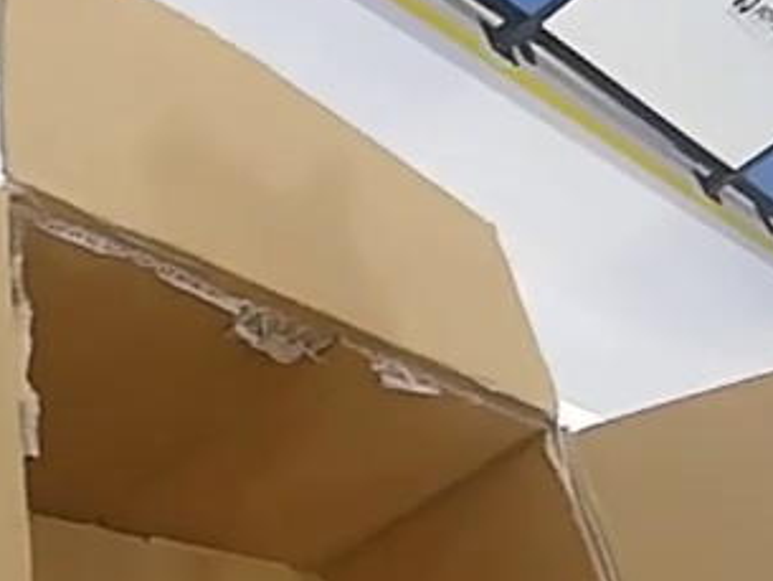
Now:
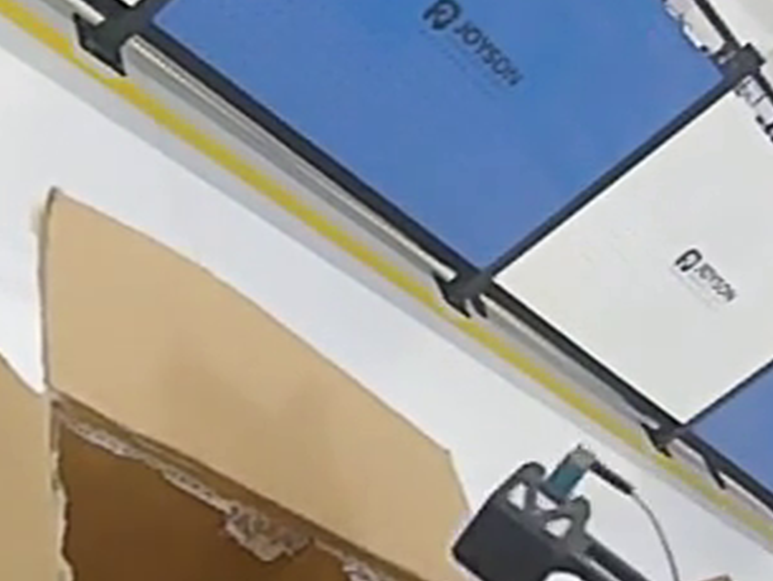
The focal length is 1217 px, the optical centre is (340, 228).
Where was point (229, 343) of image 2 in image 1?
[236, 115]
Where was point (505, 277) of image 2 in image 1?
[555, 22]
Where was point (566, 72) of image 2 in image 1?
out of view
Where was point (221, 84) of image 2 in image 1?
out of view
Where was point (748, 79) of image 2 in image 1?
out of view
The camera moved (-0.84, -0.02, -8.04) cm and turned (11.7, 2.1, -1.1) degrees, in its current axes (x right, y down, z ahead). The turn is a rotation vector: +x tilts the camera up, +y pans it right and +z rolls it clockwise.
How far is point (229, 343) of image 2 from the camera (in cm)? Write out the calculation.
In image 1: (236, 115)
Lens distortion: small
With the camera's turn undone = (236, 115) rotated by (-11.7, -2.1, 1.1) degrees = (190, 362)
Parallax in x = 190 - 229 = -39 px
Pixels from centre = 190 - 340 = -150 px
Depth = (focal length · move right - pixels from centre · move ahead) / parallax = (1217 · (-0.84) - (-150) · (-8.04)) / (-39) = (-1022.28 - 1206) / (-39) = -2228.28 / (-39) = 57.1 cm
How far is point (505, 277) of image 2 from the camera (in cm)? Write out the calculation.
In image 1: (555, 22)
Lens distortion: small
With the camera's turn undone = (555, 22) rotated by (-11.7, -2.1, 1.1) degrees = (508, 277)
Parallax in x = 508 - 505 = 3 px, too small to triangulate
Depth by eye ≈ 369.9 cm
